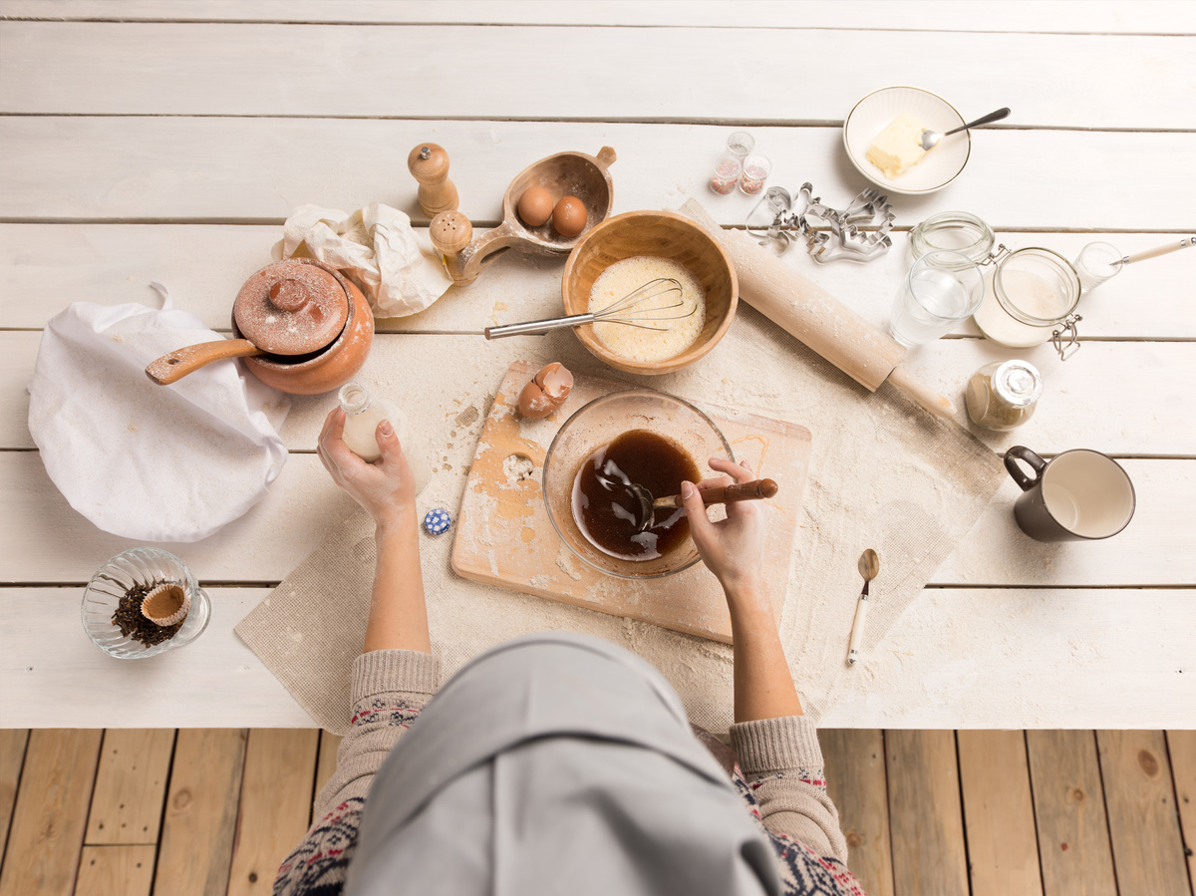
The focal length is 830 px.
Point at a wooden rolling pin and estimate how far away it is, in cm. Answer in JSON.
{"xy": [817, 316], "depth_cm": 98.9}
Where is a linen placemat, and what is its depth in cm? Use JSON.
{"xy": [839, 514], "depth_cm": 98.4}
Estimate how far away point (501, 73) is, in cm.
111.3
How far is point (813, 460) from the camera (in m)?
0.996
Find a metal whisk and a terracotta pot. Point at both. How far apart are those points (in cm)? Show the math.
Metal whisk: pixel (616, 311), depth ≈ 98.6 cm
Terracotta pot: pixel (287, 330), depth ≈ 88.5 cm
Gap across the image ≈ 35.6 cm
Depth gap = 98.6 − 88.5 = 10.1 cm
Straight-line distance = √(gap across the image² + depth gap²) = √(35.6² + 10.1²) = 37.0 cm
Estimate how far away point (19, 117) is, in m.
1.086
